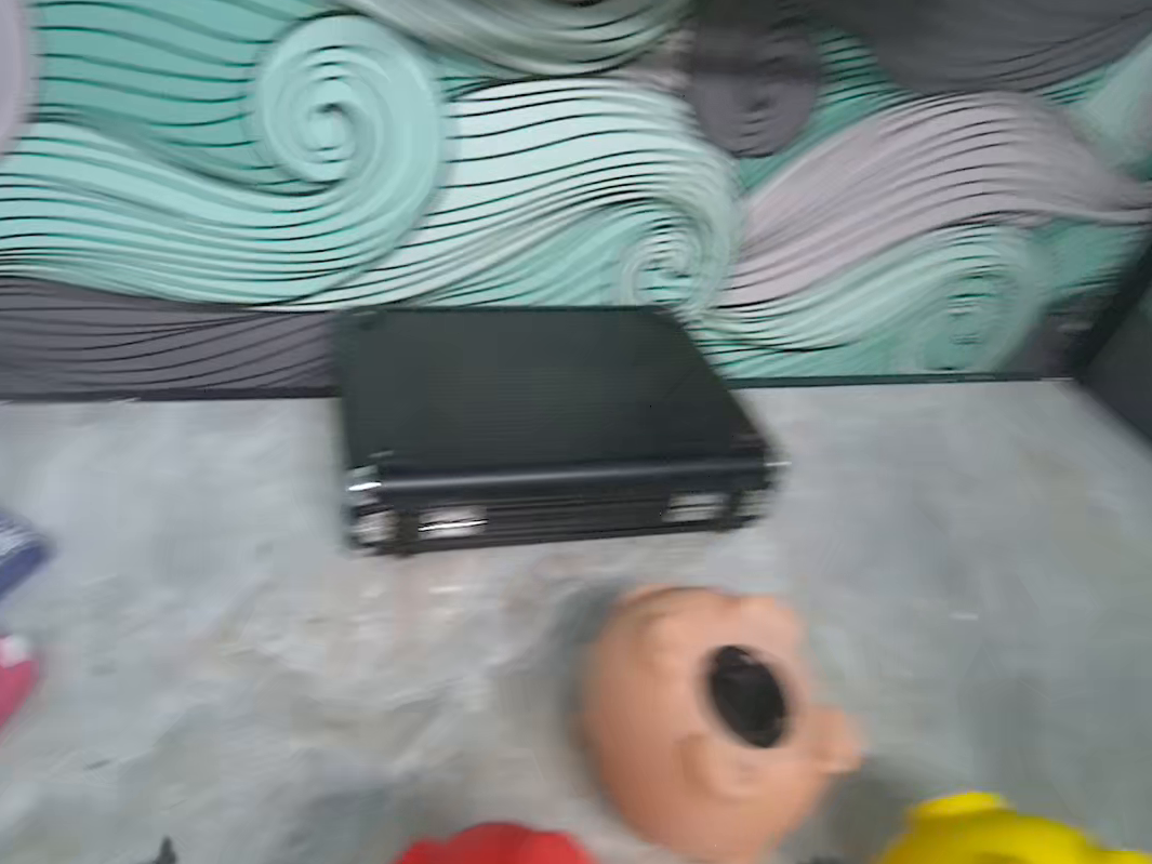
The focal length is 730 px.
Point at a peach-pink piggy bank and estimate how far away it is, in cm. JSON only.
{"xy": [717, 747], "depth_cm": 29.1}
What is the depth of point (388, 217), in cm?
55.2
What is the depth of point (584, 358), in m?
0.533
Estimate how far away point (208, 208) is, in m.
0.523
